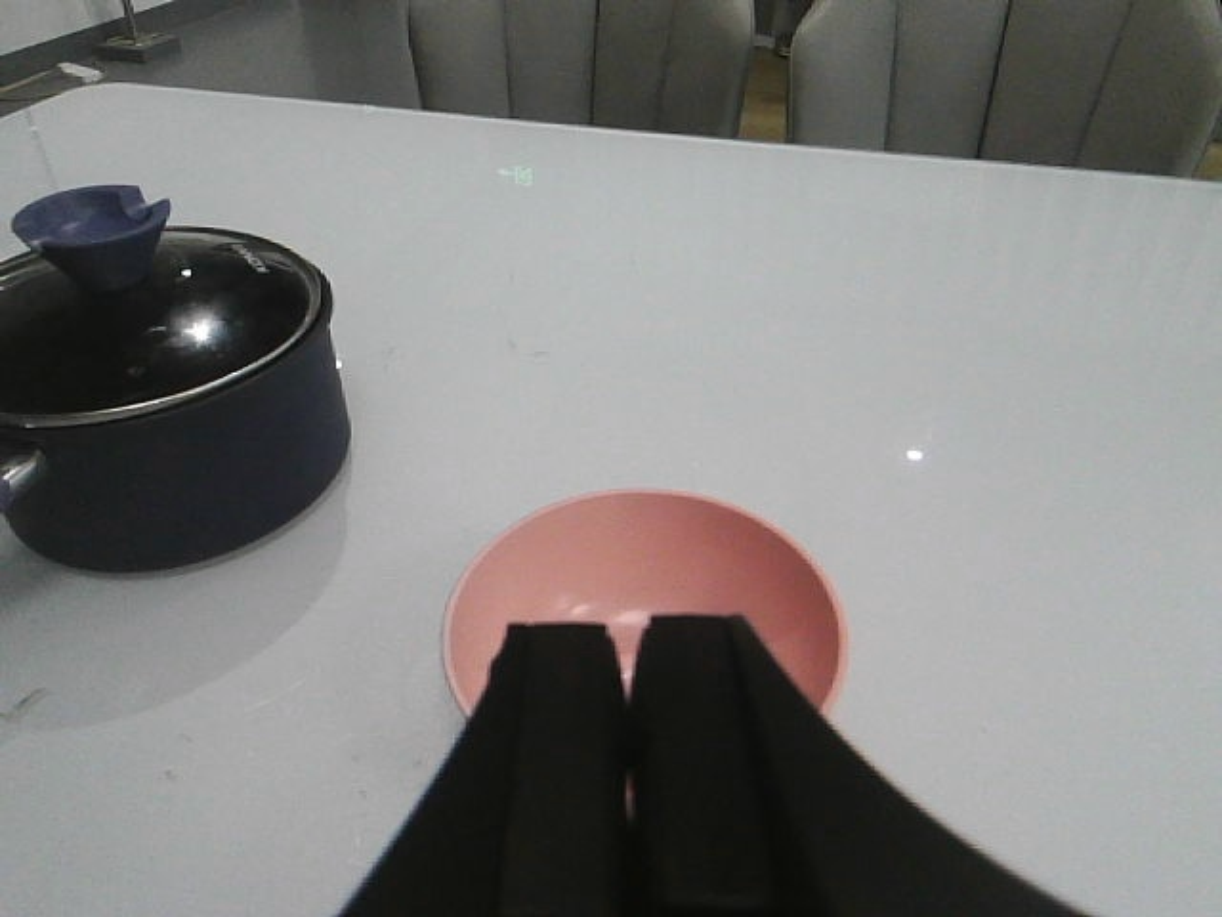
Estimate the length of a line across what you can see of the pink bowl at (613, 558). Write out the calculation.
Physical size ≈ 13.3 cm
Opposite edges: (449, 602), (835, 600)
Size in the image = √((835 − 449)² + (602 − 600)²) = 386 px
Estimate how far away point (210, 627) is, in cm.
39.2
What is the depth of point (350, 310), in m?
0.605
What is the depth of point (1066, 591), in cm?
40.1
